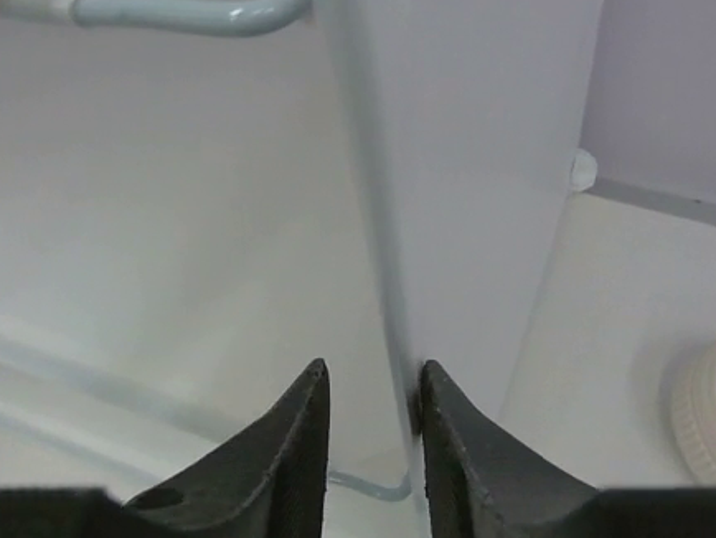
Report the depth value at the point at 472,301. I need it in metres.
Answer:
About 0.193 m.
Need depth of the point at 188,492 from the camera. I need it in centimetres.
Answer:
About 7.7 cm.
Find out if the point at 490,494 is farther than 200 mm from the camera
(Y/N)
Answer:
N.
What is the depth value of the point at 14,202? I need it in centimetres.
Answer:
About 30.0 cm.
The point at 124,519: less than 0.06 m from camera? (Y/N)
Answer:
Y.
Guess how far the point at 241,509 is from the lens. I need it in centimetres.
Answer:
About 6.8 cm.
